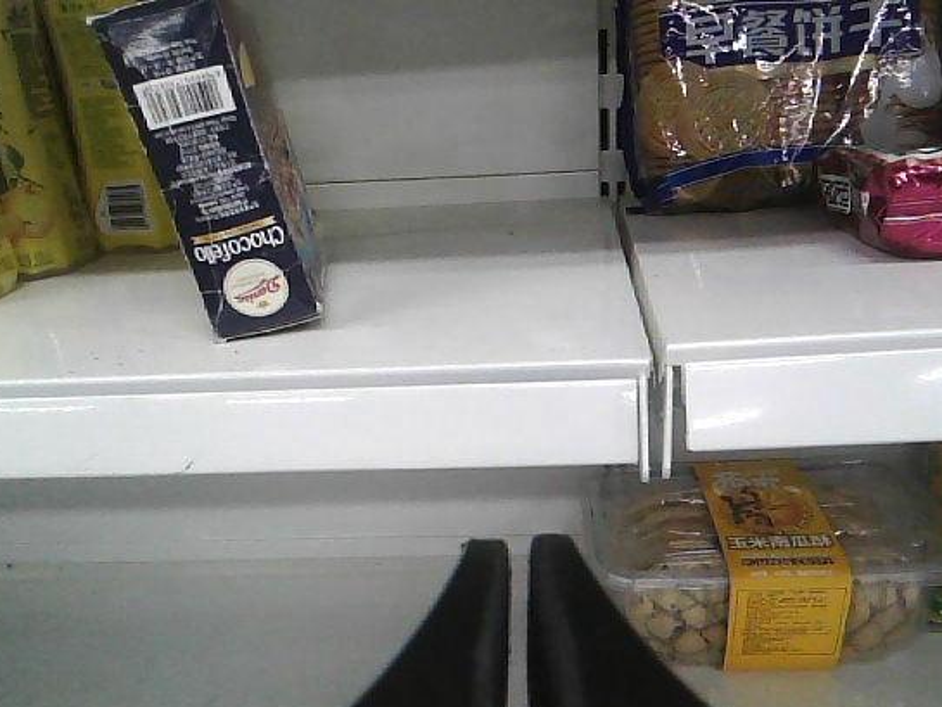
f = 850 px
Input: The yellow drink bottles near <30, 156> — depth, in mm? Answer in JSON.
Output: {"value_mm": 445}
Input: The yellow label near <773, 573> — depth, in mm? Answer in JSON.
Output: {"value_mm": 524}
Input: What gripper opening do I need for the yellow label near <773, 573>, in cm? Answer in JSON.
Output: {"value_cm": 7.5}
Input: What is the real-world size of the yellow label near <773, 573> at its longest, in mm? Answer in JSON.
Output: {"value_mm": 153}
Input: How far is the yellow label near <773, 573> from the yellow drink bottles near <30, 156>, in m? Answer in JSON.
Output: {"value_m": 0.480}
